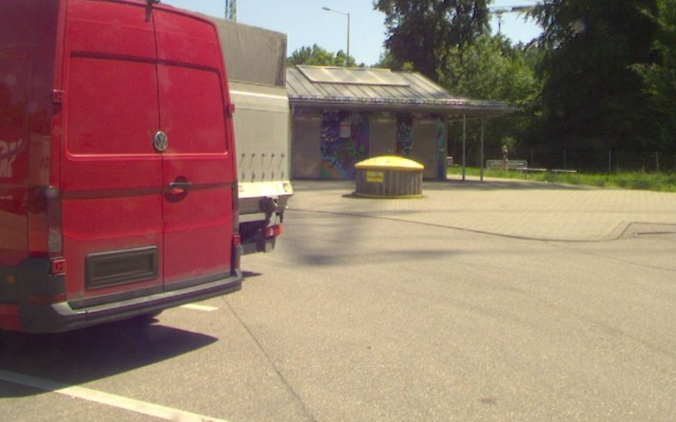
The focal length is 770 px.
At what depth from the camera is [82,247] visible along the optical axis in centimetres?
494

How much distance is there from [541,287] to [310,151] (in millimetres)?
20669

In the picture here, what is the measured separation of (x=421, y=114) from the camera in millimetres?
30385

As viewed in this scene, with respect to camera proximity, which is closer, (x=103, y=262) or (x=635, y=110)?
(x=103, y=262)

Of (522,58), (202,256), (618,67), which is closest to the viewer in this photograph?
(202,256)

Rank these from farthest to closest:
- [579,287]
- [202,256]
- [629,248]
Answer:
[629,248], [579,287], [202,256]

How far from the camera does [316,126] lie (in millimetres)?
29263

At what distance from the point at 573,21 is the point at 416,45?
1806cm

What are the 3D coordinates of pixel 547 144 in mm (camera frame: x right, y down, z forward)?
(15045, -4624, 56592)

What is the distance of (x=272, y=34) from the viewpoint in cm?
919

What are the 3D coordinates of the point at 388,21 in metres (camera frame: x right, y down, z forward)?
(4.39, -16.04, 67.43)

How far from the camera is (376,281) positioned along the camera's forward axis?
29.7ft

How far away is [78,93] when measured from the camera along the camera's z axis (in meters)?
4.88

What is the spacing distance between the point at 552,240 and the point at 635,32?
48.2 metres

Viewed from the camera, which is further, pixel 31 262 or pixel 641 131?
pixel 641 131

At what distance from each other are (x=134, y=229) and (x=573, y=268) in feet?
21.4

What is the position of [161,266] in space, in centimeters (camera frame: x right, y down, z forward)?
(-126, 38, 548)

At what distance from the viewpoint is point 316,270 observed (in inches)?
389

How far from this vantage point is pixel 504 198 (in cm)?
2200

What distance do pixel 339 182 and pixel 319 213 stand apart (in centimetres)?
896

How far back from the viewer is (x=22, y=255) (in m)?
4.84

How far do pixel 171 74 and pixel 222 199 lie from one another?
3.43ft

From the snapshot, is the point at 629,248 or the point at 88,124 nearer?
the point at 88,124
